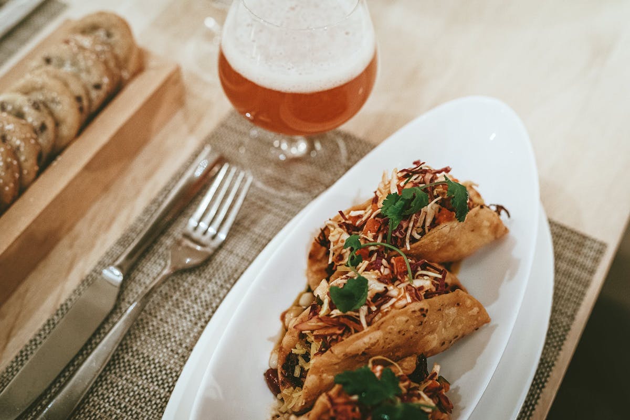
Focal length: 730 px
> how big is the fried taco shell seen at (380, 341) lengthwise
Give it in m. Return JSON.
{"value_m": 0.105}
> which is deeper the taco seen at (371, 324) or the amber beer seen at (296, 103)
Return JSON.
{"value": "amber beer"}
> So how far away from us is the knife handle seen at (170, 207) in this picture (m)? Return JSON.
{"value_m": 0.458}
